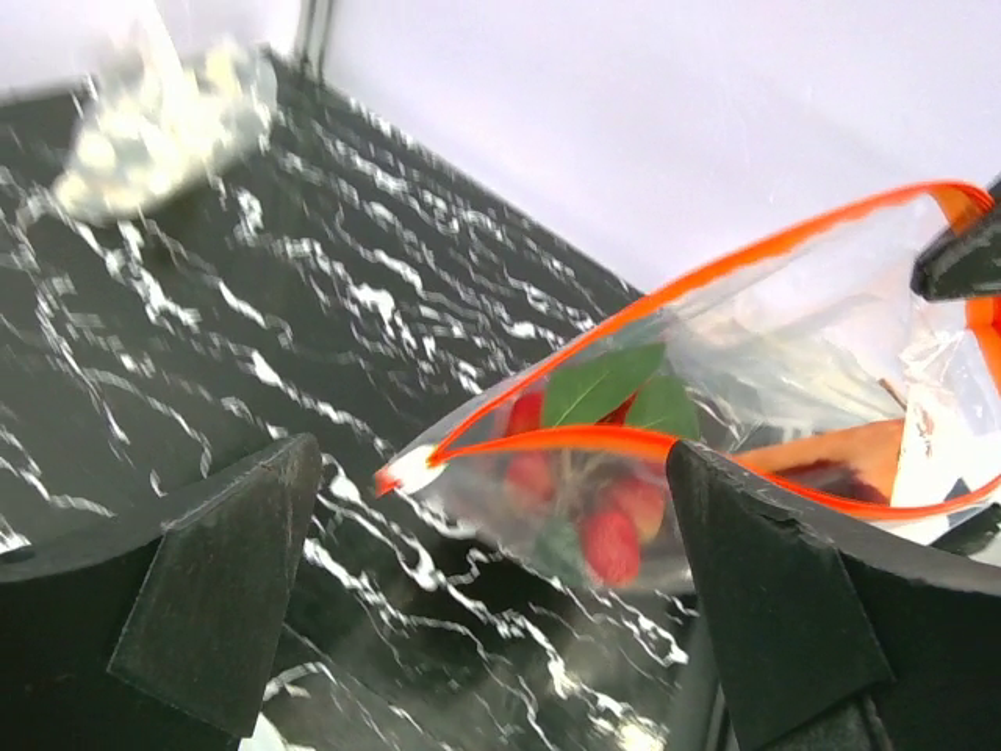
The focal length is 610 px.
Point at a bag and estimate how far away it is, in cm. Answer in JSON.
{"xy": [165, 121], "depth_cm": 51.2}
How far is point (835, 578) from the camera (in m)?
0.078
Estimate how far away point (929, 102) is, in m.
0.538
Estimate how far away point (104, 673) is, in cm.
7.0
